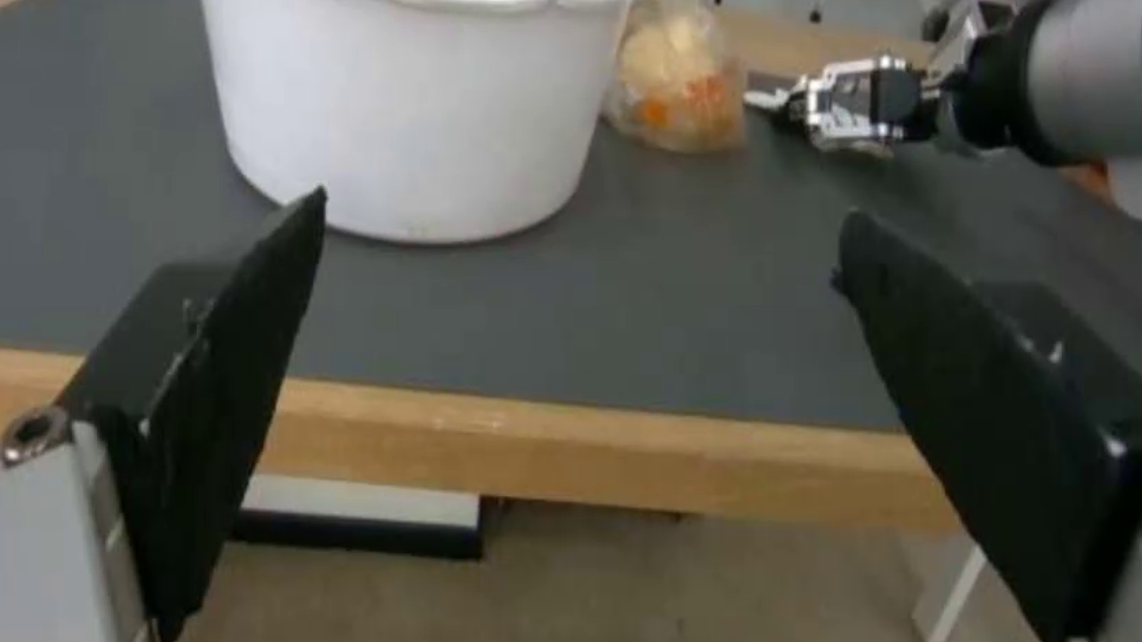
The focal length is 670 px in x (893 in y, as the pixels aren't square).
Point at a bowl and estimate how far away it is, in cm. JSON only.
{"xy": [420, 63], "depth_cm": 25.5}
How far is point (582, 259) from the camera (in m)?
0.315
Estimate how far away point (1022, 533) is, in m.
0.088
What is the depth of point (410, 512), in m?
1.150
